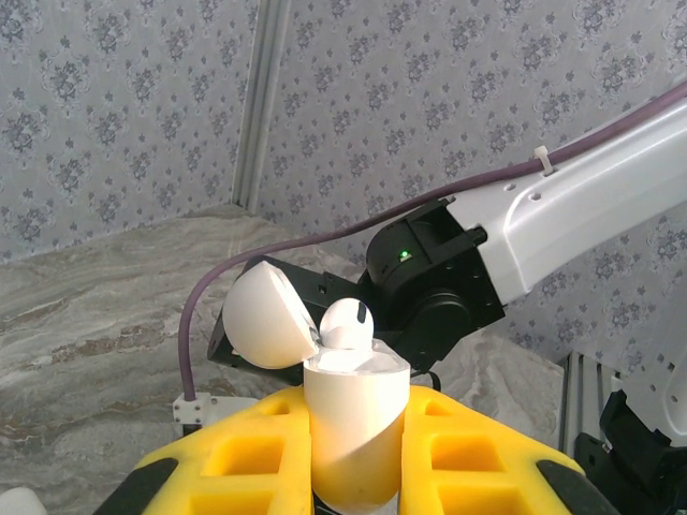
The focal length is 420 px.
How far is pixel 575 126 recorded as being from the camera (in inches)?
24.19

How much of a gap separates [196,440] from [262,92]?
0.831 meters

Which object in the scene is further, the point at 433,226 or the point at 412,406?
the point at 433,226

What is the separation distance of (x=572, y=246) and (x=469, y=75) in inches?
20.36

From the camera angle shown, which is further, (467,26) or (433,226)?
(467,26)

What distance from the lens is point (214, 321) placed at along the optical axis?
1.827ft

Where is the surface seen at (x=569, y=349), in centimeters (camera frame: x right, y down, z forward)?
(37.5, 15.1, 68.8)

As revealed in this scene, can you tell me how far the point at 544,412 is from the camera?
566 mm

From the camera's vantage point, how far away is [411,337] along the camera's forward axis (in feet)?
0.740

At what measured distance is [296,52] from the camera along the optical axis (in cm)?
76.2

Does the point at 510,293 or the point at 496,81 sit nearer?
the point at 510,293

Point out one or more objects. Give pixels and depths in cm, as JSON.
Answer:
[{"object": "white charging case", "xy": [354, 429], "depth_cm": 7.3}]

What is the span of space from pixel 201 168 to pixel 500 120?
1.814ft

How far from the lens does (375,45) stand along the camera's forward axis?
699mm

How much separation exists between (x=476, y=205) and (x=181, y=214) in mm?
722

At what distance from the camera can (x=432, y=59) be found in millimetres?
671

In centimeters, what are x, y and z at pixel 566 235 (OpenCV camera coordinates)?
(12.2, -1.2, 22.7)

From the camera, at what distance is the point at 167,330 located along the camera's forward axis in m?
0.519
